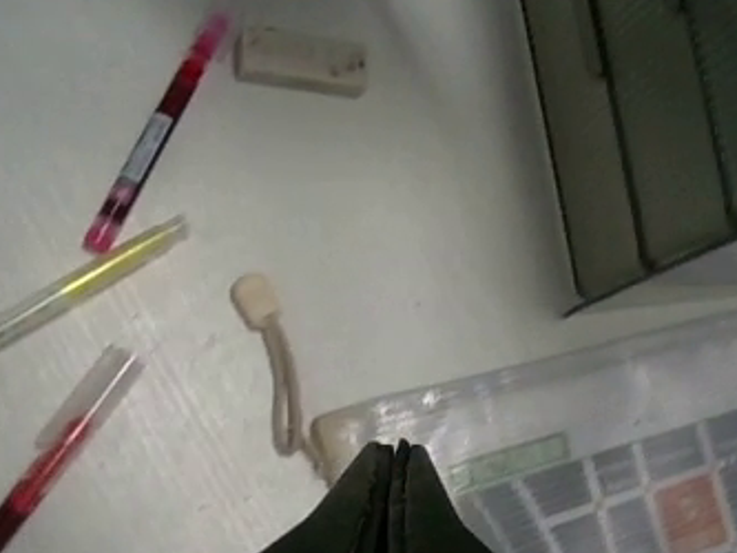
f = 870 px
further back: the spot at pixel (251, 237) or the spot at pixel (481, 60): the spot at pixel (481, 60)
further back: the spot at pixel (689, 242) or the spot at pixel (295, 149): the spot at pixel (295, 149)
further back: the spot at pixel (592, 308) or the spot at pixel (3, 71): the spot at pixel (592, 308)
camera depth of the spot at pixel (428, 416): 35.2cm
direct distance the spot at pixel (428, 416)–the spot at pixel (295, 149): 12.4cm
